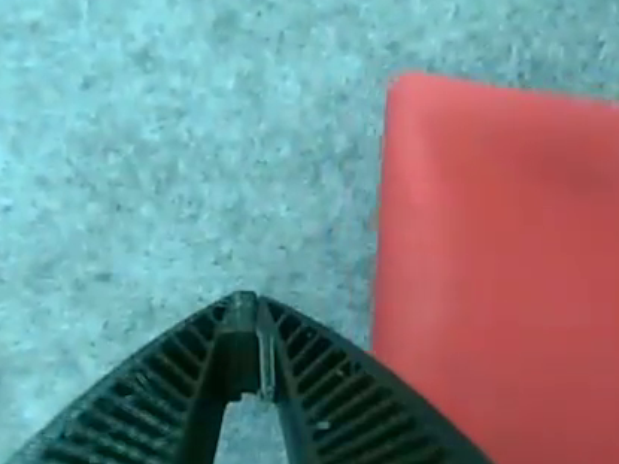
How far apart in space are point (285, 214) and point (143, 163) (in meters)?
0.029

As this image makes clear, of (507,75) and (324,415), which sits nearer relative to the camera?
(324,415)

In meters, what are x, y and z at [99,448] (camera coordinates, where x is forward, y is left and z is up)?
(0.089, 0.027, -0.028)

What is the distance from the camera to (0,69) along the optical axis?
126mm

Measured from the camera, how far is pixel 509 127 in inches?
5.22

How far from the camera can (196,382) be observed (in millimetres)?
102

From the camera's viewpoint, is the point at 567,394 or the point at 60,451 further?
the point at 567,394

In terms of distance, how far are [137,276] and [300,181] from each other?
1.45 inches

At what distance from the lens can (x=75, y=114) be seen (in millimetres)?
128

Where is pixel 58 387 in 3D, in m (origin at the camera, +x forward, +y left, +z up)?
(0.131, 0.048, -0.030)

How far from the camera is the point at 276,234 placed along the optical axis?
0.134 meters

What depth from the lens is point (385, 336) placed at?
13.3cm

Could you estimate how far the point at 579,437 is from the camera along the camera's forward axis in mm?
136

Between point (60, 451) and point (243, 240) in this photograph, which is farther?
point (243, 240)

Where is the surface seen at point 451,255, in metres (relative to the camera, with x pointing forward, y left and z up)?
(0.132, -0.027, -0.005)

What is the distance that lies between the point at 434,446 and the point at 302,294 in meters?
0.051

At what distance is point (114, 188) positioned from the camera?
0.130m

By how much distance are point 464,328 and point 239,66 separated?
67 mm

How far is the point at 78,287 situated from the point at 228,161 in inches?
1.48

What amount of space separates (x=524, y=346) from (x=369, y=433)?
0.053 metres

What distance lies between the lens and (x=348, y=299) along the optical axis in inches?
5.38
